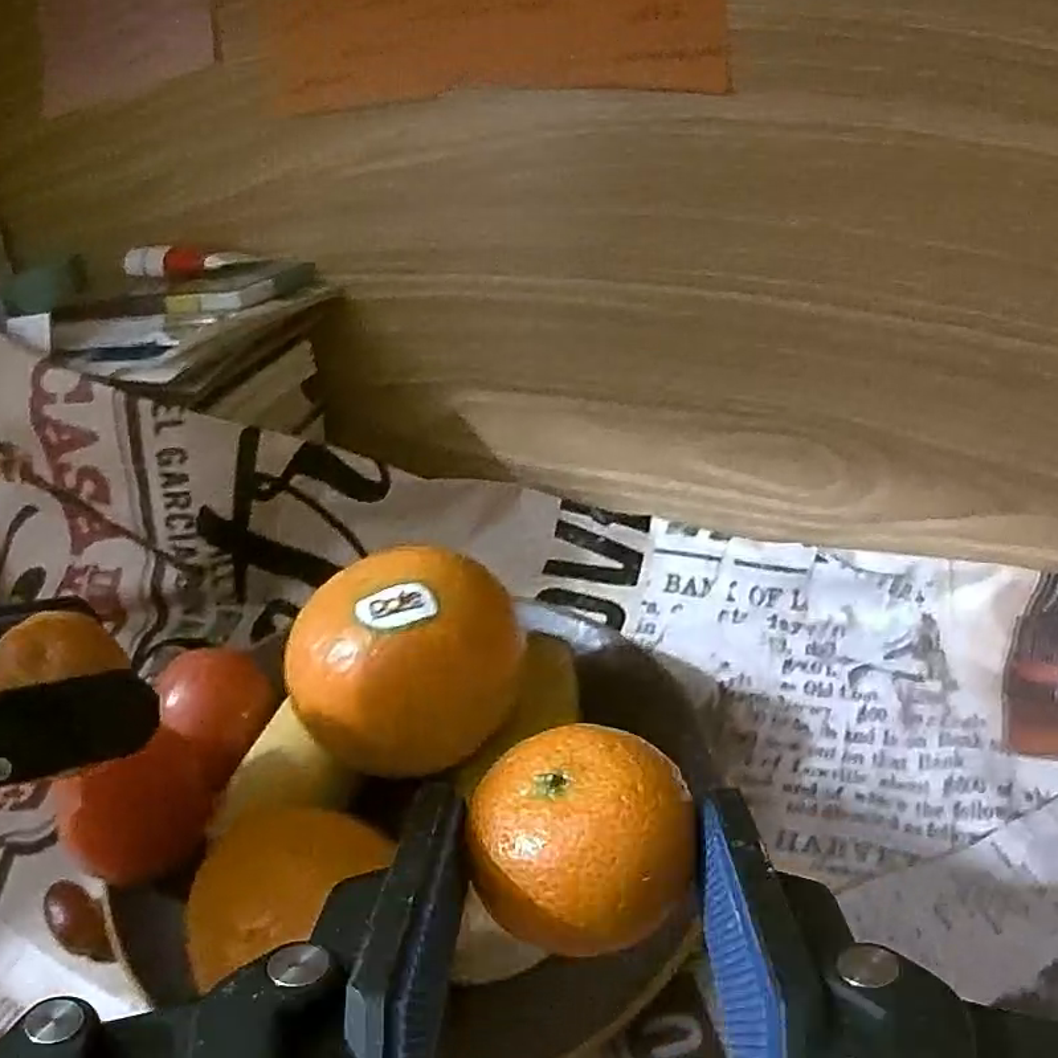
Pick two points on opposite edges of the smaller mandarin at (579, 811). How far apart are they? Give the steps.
Real size ≈ 3.4 cm
Opposite edges: (576, 723), (586, 958)
Size in the image = √((586 − 576)² + (958 − 723)²) = 235 px
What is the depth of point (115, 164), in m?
0.34
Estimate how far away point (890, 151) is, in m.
0.23
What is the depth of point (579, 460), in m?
0.36
